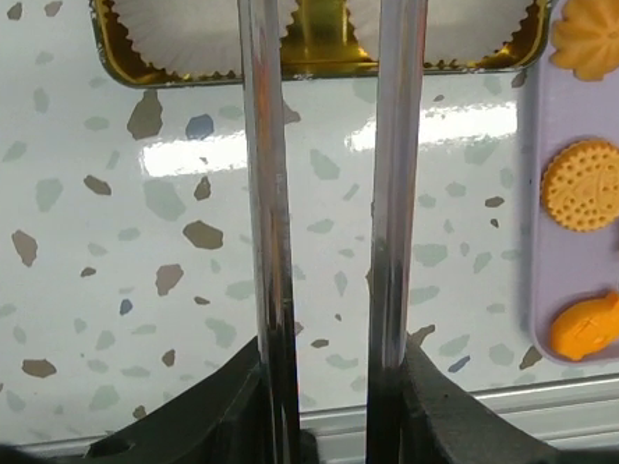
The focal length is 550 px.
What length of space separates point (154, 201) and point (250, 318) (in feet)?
0.278

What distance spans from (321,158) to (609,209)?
0.152 m

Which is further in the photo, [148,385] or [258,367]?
[148,385]

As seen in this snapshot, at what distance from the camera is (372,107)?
10.46 inches

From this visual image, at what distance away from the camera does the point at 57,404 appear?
1.138 ft

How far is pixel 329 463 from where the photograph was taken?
1.194 ft

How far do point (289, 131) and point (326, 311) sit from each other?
106 millimetres

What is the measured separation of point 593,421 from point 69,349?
335 millimetres

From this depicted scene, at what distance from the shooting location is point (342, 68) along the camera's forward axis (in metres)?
0.223

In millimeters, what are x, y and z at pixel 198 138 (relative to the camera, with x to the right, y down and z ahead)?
(-54, -46, 275)

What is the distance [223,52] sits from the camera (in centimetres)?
24.6

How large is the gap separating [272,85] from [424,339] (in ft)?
0.822

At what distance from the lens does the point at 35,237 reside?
0.300 metres

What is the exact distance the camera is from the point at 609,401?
0.337 meters

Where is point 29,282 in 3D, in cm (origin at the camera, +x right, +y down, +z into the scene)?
(-15.1, 2.8, 31.1)

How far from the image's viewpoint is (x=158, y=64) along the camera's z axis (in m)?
0.231

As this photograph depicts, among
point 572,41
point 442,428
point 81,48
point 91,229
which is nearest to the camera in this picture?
point 442,428

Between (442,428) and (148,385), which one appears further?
(148,385)

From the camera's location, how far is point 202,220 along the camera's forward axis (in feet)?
0.961

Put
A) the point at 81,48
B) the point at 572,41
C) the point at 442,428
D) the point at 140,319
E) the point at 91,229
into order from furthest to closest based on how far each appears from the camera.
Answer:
the point at 140,319 → the point at 91,229 → the point at 81,48 → the point at 572,41 → the point at 442,428

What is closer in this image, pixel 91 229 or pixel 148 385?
pixel 91 229

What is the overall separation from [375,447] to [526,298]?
23.8cm

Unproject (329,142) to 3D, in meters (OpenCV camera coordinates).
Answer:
(0.011, -0.044, 0.274)
